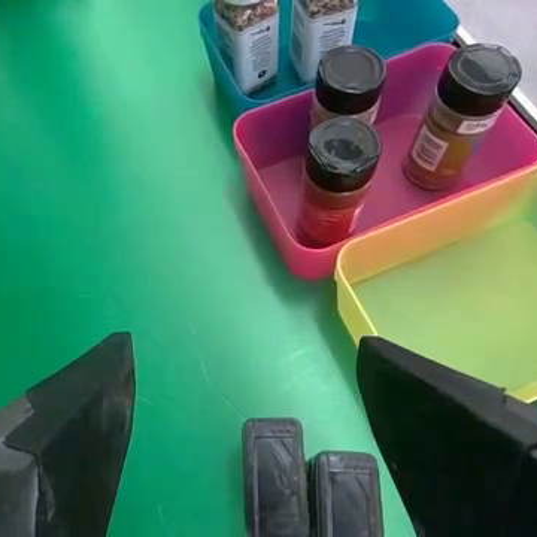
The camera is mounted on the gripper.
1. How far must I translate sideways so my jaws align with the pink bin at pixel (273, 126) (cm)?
right: 4.2 centimeters
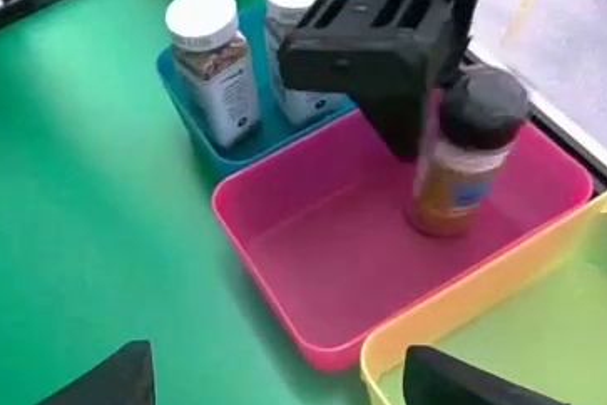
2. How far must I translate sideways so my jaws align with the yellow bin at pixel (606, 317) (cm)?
right: 21.1 centimeters
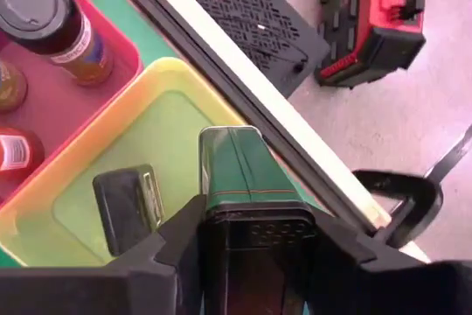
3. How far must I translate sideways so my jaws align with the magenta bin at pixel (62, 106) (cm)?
left: 15.8 centimeters
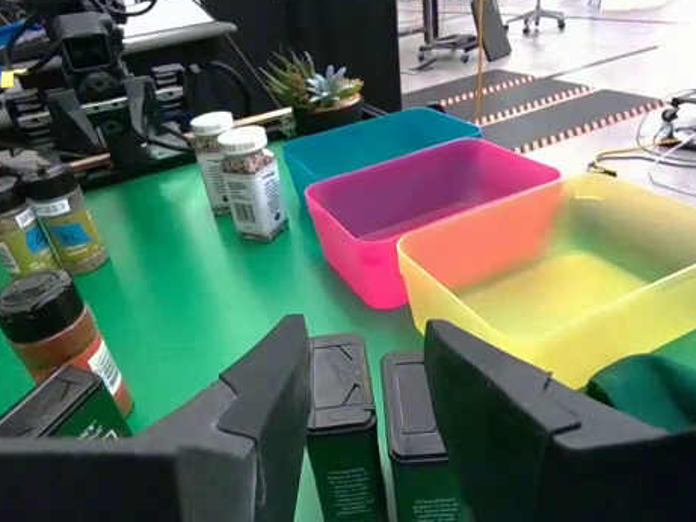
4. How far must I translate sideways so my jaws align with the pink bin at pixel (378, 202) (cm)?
right: 4.2 centimeters
